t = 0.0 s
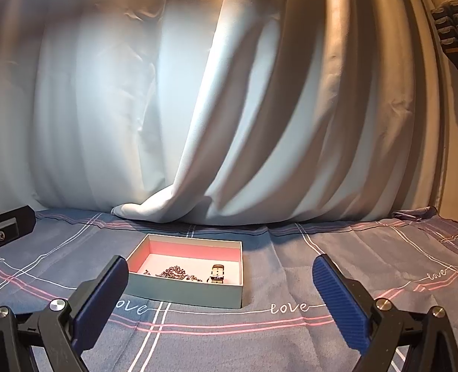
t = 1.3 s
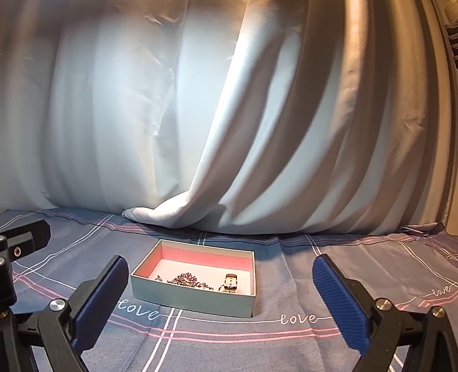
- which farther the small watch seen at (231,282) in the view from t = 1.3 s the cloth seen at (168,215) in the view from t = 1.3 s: the cloth
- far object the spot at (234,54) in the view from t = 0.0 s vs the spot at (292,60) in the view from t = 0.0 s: the spot at (292,60) in the view from t = 0.0 s
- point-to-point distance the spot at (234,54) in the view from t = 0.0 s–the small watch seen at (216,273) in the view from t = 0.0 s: 39 cm
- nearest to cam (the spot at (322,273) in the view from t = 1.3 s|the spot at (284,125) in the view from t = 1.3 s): the spot at (322,273) in the view from t = 1.3 s
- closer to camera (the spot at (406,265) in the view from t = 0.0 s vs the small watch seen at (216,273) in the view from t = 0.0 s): the small watch seen at (216,273) in the view from t = 0.0 s
